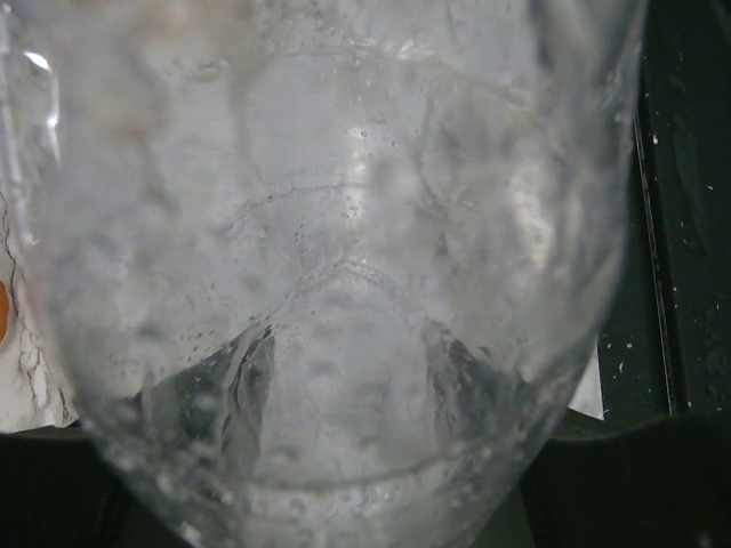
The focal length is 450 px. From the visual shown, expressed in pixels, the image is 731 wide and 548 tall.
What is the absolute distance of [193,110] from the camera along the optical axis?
0.27m

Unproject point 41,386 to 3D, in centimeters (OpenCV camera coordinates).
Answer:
(-19.7, 6.4, 26.6)

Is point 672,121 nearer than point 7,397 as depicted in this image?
Yes

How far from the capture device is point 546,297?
0.809 feet

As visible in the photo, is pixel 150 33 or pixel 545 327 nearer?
pixel 545 327

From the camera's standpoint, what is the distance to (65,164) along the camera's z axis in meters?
0.27

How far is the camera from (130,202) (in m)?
0.26

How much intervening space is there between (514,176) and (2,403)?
0.34 metres

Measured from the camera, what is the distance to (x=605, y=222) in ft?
0.85

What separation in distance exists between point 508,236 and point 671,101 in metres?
0.11

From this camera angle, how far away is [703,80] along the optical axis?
0.786ft

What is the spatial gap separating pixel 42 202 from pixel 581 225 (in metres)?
0.32

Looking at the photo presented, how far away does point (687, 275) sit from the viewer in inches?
8.90

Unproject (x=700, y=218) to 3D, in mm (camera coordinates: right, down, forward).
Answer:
(172, -32, 229)

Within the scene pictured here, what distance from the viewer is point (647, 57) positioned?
0.25 meters

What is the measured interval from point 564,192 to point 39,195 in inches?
12.46

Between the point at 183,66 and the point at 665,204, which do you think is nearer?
the point at 665,204

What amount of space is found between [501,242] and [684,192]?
0.317ft

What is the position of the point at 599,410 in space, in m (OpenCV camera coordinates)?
(0.114, 0.065, 0.220)

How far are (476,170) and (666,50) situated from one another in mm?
121

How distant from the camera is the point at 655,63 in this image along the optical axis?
0.805 feet
